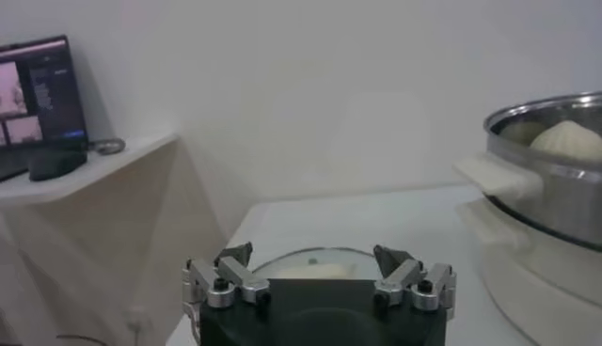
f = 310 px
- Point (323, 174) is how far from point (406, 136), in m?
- 0.206 m
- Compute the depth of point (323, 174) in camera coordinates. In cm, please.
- 73.5 cm
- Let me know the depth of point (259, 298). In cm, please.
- 15.5 cm
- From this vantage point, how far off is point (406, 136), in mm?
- 680 mm
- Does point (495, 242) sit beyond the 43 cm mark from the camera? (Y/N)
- N
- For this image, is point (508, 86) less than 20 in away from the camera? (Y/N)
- N
